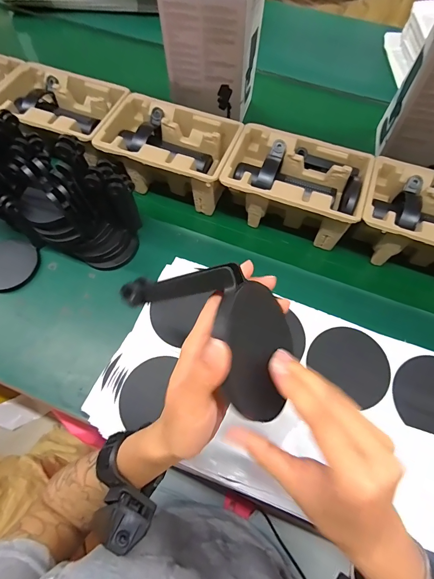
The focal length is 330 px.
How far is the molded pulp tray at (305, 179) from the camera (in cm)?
57.2
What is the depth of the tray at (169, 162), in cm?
60.4
